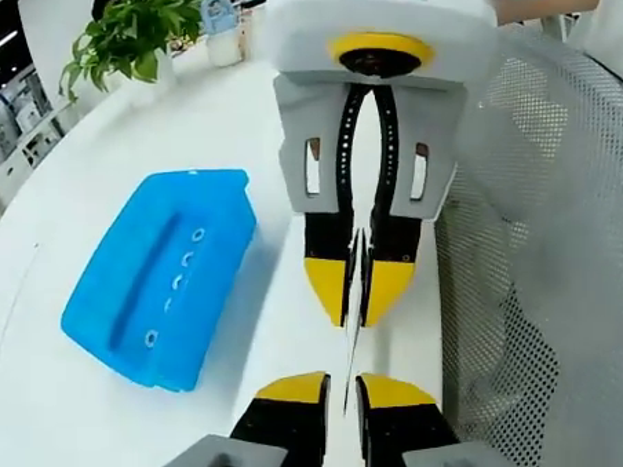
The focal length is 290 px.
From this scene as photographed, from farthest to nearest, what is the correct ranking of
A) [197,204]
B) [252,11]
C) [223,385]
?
1. [252,11]
2. [197,204]
3. [223,385]

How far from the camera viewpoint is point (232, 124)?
1.295 feet

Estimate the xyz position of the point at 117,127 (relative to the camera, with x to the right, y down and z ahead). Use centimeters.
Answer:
(-47.5, -24.9, 55.2)

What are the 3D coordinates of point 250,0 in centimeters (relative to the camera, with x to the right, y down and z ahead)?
(-45.9, -150.6, 141.9)

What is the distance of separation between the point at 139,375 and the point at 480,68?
0.669 feet

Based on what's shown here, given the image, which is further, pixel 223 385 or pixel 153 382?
pixel 223 385

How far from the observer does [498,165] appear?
192mm

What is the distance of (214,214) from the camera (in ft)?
0.854

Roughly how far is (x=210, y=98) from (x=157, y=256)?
1.240 ft

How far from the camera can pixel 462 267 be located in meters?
0.204

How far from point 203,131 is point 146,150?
0.109 m

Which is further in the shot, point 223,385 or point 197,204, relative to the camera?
point 197,204

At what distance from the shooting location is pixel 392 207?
0.411 feet

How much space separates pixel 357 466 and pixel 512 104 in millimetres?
284

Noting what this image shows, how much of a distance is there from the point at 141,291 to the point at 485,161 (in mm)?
319

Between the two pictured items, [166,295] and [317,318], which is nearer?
[317,318]

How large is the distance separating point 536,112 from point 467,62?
0.528 ft

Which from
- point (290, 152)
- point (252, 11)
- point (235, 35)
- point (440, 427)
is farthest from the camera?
point (235, 35)

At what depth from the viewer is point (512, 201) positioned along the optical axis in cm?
17.5

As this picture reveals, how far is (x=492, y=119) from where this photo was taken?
0.200m

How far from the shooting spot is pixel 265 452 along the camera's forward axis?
2.06 inches

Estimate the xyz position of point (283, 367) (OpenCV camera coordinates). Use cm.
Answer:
(-2.0, 8.5, 17.1)

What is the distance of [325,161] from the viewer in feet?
0.405
